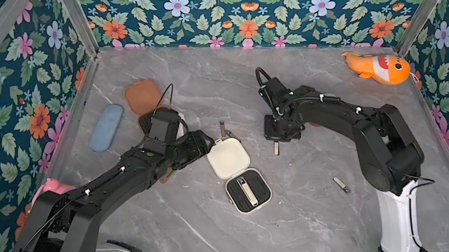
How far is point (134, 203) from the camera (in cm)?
86.7
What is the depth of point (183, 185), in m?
0.905
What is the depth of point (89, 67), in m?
1.236
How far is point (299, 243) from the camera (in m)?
0.810
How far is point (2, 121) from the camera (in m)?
0.807
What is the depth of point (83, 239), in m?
0.428
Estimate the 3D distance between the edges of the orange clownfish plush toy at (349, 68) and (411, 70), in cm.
19.1
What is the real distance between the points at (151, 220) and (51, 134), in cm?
44.3
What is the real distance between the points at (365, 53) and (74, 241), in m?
1.101
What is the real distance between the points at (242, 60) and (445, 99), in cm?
67.7
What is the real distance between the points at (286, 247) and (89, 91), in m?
0.797
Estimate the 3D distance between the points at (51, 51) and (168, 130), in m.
0.566
